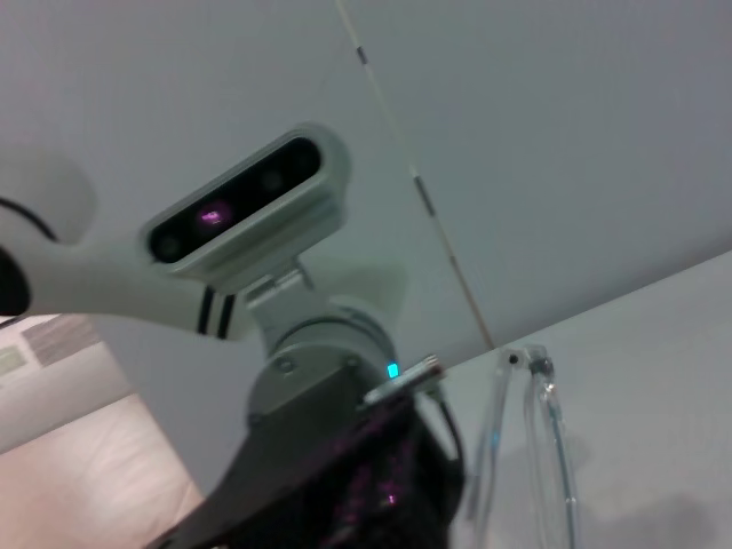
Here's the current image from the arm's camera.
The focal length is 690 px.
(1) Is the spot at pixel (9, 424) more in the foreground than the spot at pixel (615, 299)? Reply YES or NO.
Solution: NO.
